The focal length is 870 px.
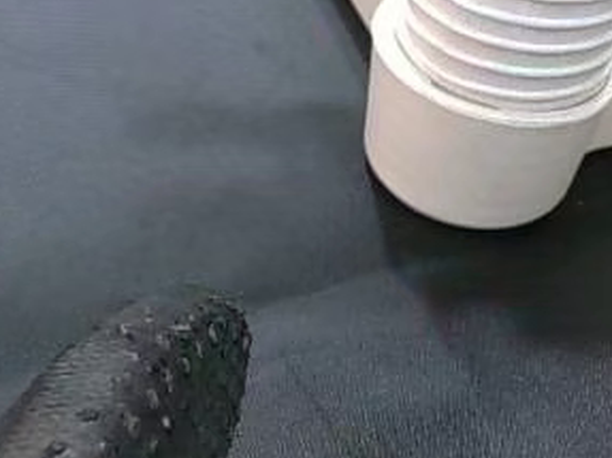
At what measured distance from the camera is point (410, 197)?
8.35 inches

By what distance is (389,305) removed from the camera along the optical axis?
195 mm

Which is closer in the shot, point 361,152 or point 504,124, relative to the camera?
point 504,124

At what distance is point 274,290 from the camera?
0.20 meters

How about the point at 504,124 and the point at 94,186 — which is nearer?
the point at 504,124

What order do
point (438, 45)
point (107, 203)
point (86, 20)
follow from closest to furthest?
point (438, 45) < point (107, 203) < point (86, 20)

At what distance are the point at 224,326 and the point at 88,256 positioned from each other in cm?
11.1

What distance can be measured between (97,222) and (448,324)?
0.275 feet

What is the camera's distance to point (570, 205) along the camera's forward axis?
0.22 metres

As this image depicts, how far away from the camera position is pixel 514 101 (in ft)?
0.59

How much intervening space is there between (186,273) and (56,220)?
3.3 centimetres

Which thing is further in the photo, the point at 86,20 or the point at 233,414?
the point at 86,20

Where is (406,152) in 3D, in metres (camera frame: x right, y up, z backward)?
(0.024, 0.019, -0.205)

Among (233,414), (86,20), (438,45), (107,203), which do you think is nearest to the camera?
(233,414)

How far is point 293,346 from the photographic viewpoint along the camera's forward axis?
0.615 feet

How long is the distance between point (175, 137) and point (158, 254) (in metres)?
0.04

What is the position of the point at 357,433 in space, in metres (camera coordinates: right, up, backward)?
(0.011, -0.042, -0.175)

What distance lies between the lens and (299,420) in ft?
0.58

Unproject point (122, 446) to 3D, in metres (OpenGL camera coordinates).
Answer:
(-0.014, -0.017, -0.072)

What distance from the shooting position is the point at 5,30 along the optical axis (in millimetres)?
247

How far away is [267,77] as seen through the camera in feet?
0.80

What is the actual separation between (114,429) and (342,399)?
4.39 inches

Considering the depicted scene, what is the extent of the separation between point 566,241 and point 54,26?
0.15 metres
